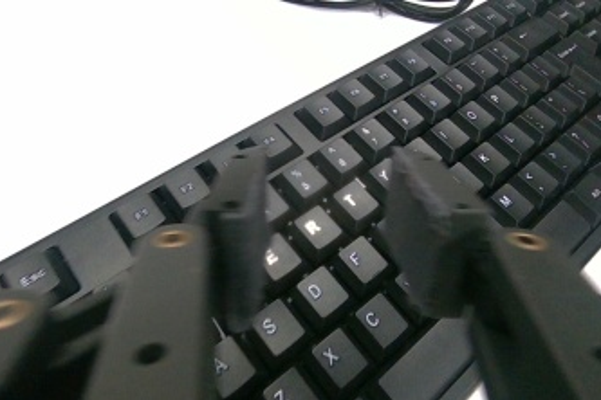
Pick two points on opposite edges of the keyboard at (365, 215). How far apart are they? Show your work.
Actual size ≈ 13.2 cm
Edge pixels: (302, 99), (464, 397)
Apparent size = sqrt((464 - 302)^2 + (397 - 99)^2) = 339 px
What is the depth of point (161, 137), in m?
0.181
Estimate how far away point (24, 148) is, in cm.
17.1
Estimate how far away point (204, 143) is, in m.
0.182
